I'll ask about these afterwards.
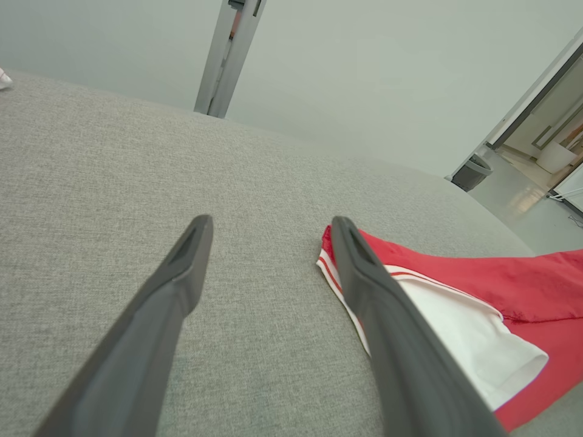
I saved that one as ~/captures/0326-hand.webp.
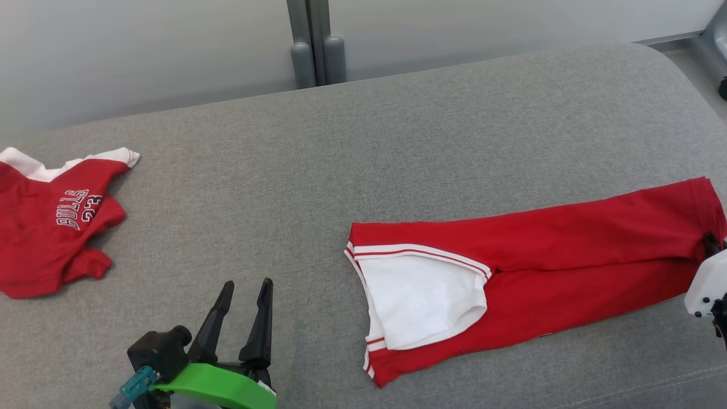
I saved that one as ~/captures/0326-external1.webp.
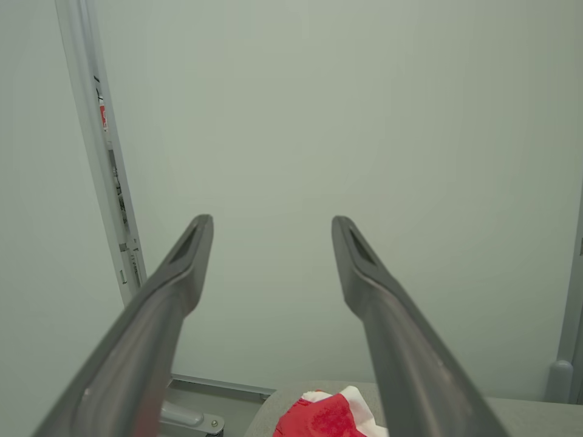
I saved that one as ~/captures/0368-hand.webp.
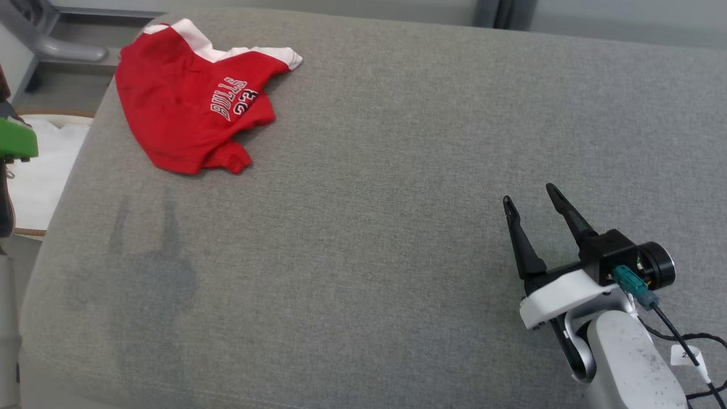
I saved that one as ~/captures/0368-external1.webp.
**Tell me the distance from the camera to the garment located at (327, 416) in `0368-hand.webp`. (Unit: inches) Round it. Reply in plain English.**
It's about 13 in away.

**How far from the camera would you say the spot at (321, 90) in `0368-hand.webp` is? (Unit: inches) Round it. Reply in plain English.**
The spot at (321, 90) in `0368-hand.webp` sits about 22 in away.

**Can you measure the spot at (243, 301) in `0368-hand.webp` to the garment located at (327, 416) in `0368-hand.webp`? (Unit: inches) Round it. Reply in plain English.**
approx 17 in

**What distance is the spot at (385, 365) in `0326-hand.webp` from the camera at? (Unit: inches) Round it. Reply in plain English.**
3 in.

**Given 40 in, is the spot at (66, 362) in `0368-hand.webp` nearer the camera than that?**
yes

